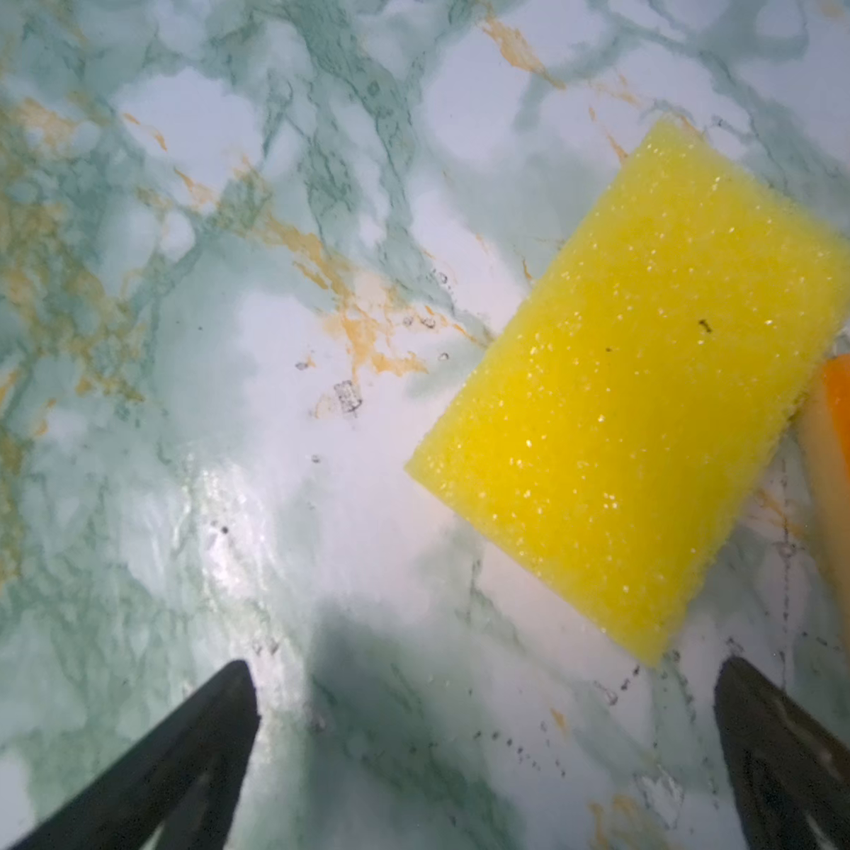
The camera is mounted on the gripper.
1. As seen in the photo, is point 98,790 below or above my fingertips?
below
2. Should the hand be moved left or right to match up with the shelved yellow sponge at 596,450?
right
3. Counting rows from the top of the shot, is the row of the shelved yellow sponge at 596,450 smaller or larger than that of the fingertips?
smaller
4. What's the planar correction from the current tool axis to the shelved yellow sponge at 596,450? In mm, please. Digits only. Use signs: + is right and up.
(30, 31)
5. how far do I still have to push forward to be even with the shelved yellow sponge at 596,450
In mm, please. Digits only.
36
